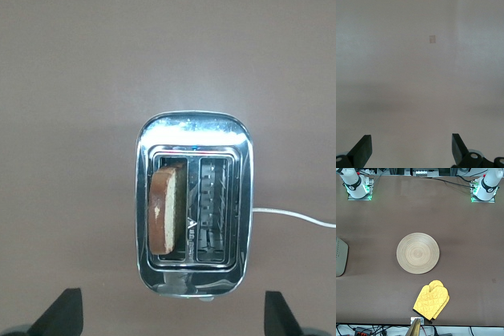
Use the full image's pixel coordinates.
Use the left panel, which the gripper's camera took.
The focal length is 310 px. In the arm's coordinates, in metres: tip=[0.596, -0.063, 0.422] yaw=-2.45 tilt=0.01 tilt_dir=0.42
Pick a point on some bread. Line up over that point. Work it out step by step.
Bread: pixel (165, 209)
Spot straight below the gripper: (188, 209)
Gap right in the picture ≈ -0.024 m
Gap up in the picture ≈ 0.010 m
Picture right, in the arm's axes = (cos(yaw), sin(yaw)) = (cos(-2.45), sin(-2.45)) = (-0.770, -0.638)
Picture up, in the arm's axes = (-sin(yaw), cos(yaw)) = (0.638, -0.770)
Move = gap right · picture right + gap up · picture up = -0.024 · (-0.770, -0.638) + 0.010 · (0.638, -0.770) = (0.025, 0.008) m
Target = tip + move = (0.596, -0.063) + (0.025, 0.008) = (0.621, -0.055) m
Distance to move = √(0.025² + 0.008²) = 0.026 m
Lined up already (within 0.02 m)? 0.026 ≥ 0.02, so no
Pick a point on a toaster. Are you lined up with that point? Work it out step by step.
Toaster: pixel (196, 136)
Spot straight below the gripper: (188, 209)
Gap right in the picture ≈ 0.011 m
Gap up in the picture ≈ 0.095 m
Picture right, in the arm's axes = (cos(yaw), sin(yaw)) = (cos(-2.45), sin(-2.45)) = (-0.770, -0.638)
Picture up, in the arm's axes = (-sin(yaw), cos(yaw)) = (0.638, -0.770)
Move = gap right · picture right + gap up · picture up = 0.011 · (-0.770, -0.638) + 0.095 · (0.638, -0.770) = (0.052, -0.080) m
Target = tip + move = (0.596, -0.063) + (0.052, -0.080) = (0.648, -0.143) m
Distance to move = √(0.052² + (-0.080)²) = 0.095 m
Lined up (within 0.02 m)? 0.095 ≥ 0.02, so no
